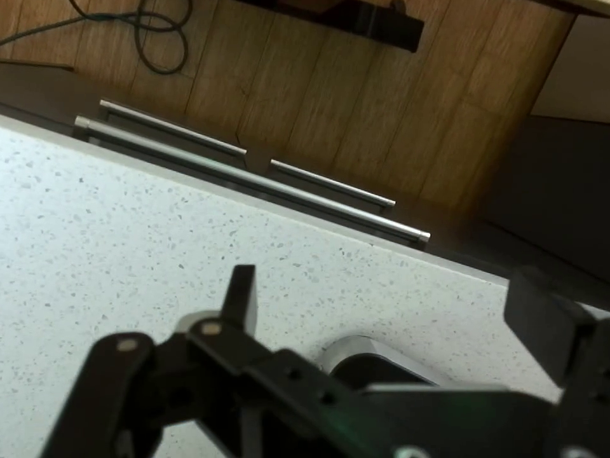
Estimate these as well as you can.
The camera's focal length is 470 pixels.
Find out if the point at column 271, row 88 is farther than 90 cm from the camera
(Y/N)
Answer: Y.
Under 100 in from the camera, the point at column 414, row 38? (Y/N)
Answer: Y.
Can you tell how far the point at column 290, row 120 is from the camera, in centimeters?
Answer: Roughly 145.0 cm from the viewpoint.
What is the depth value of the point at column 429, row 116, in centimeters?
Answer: I'd say 151.6 cm.
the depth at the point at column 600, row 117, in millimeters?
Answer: That's 1104 mm.
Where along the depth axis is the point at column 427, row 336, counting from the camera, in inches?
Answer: About 15.7 in.
